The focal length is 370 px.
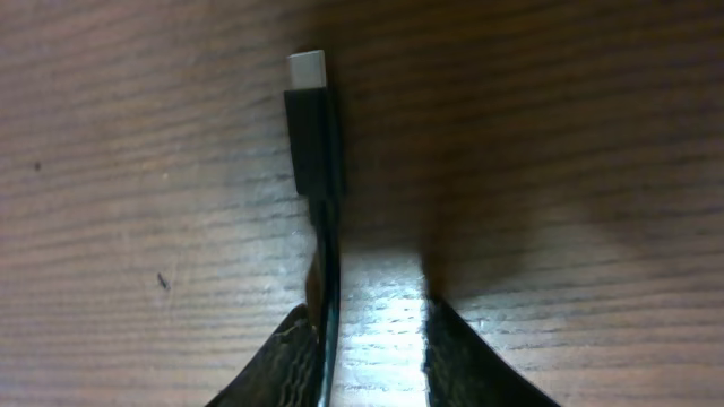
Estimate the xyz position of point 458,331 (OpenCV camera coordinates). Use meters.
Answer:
(0.021, 0.027, 0.077)

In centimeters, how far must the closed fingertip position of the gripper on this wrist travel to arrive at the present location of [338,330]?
1.0

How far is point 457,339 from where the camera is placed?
7.4cm

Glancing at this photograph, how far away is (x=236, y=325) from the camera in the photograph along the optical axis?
108mm

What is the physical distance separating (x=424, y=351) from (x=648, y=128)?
0.211 ft

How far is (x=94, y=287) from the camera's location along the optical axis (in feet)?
0.358

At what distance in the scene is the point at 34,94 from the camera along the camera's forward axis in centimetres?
8.8

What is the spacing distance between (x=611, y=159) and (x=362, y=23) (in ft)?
0.196

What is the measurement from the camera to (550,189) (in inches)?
3.20

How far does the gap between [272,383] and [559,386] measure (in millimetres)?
83

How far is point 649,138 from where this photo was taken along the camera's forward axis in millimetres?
75

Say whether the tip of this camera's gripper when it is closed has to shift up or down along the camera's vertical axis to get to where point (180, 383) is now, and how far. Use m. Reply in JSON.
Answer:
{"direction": "down", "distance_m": 0.025}

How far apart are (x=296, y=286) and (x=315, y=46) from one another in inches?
2.38

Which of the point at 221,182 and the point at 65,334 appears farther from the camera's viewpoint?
the point at 65,334

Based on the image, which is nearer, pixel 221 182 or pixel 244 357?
pixel 221 182

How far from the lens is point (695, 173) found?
76 mm

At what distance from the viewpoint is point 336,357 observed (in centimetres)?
10.8

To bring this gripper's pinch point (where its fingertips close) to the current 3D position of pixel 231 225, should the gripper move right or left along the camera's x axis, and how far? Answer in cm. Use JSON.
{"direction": "left", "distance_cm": 3.3}

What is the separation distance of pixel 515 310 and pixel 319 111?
0.070 m

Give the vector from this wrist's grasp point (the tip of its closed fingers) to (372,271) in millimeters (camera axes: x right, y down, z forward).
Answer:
(4, -17, 0)

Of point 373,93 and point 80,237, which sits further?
point 80,237

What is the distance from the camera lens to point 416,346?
0.102 meters

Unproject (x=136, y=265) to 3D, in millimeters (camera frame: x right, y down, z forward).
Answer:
(-63, 18, 104)

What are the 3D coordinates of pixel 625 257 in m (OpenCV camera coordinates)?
(0.062, 0.013, 0.085)
